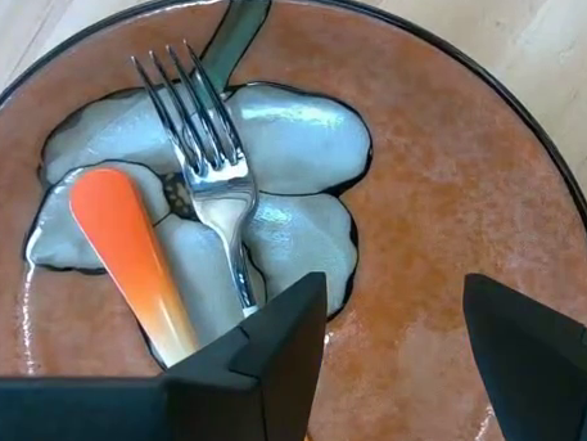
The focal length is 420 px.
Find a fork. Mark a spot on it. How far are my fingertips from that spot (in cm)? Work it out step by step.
Where the fingertips would meet: pixel (393, 293), depth ~ 11.0 cm
Fork: pixel (202, 131), depth ~ 13.9 cm
Forward = object depth - fingertip depth = 13.9 - 11.0 = 2.9 cm
Right of the fingertips ~ -6.1 cm
Down from the fingertips ~ -4.9 cm
Distance = sqrt(forward**2 + right**2 + down**2) = sqrt(2.9**2 + (-6.1)**2 + (-4.9)**2) = 8.3 cm
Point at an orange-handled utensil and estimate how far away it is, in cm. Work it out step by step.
Location: (111, 215)
Opposite edges: (111, 277), (161, 252)
Size in the image = sqrt((161 - 111)**2 + (277 - 252)**2) = 56 px
True size ~ 1.9 cm
Distance = focal length * true size / size in the image = 420 * 1.9 / 56 = 14.2 cm
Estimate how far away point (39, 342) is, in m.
0.147
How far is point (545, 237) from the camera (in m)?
0.129
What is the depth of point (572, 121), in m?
0.144
